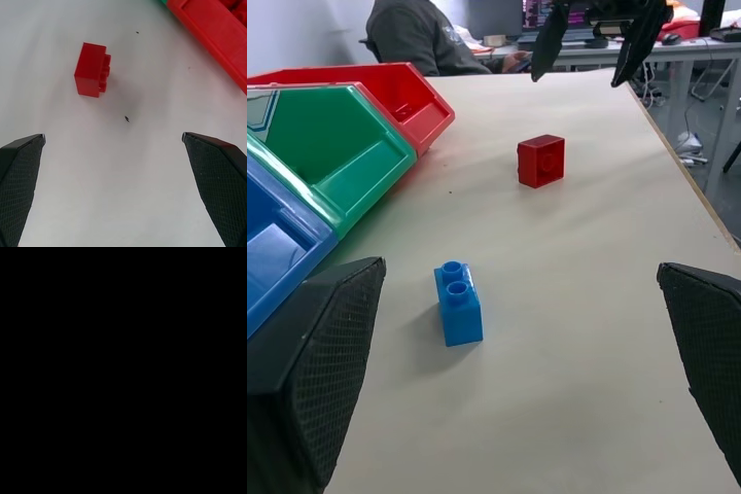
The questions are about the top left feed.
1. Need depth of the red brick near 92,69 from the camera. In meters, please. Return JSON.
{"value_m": 0.154}
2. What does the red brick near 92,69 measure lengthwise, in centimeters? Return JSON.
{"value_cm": 4.4}
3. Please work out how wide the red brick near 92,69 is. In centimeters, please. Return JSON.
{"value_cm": 2.6}
